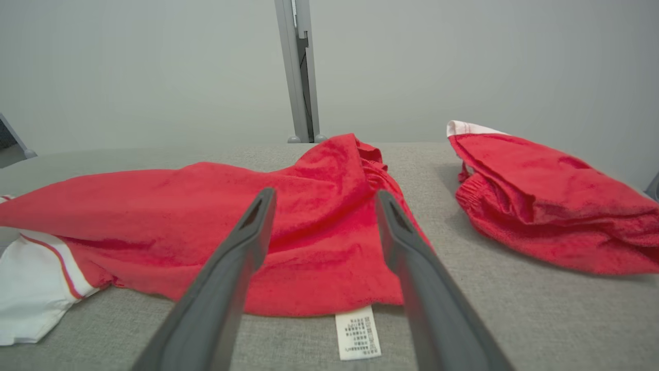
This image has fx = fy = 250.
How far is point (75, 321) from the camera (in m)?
0.17
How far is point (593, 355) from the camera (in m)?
0.14
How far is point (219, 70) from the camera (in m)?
0.64
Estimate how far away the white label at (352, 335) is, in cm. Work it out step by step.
Actual span ~ 2.5 cm
Endpoints: (337, 339), (376, 330)
Apparent span = sqrt((376 - 337)**2 + (339 - 330)**2) = 40 px
Distance from the camera = focal length * actual span / apparent span = 250 * 2.5 / 40 = 15.6 cm
